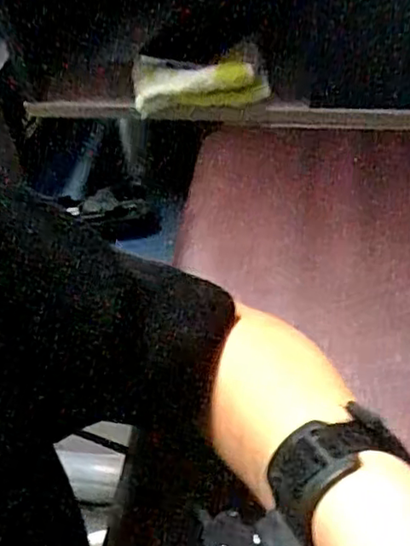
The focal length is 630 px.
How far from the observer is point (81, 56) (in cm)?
64.3

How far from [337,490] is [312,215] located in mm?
520

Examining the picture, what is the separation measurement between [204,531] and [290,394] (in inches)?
3.56

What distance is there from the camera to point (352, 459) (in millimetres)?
231

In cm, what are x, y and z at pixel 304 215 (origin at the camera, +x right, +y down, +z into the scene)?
(11.5, -6.7, 72.0)

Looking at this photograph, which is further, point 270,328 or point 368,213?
point 368,213

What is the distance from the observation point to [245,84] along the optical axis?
0.592 metres

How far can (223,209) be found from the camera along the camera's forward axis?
752 mm

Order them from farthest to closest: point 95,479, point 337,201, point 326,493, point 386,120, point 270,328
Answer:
point 337,201 > point 386,120 > point 95,479 > point 270,328 > point 326,493

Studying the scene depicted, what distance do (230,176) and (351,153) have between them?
0.142m

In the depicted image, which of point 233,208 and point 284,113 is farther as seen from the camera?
point 233,208

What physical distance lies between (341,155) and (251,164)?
0.099m

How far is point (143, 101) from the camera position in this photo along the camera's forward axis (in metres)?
0.617

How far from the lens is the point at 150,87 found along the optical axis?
0.603 m

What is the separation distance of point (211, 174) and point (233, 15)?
171 millimetres

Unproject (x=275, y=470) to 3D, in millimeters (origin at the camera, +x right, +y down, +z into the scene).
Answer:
(28, 79, 253)

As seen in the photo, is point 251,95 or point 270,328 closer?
point 270,328

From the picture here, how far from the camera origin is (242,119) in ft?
2.061

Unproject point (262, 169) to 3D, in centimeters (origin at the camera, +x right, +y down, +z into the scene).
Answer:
(6.3, -11.3, 68.1)

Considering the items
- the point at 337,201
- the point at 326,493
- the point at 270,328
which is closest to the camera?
the point at 326,493

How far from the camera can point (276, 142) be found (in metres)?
0.648

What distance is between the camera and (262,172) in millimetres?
686

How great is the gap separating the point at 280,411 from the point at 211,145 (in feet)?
1.361
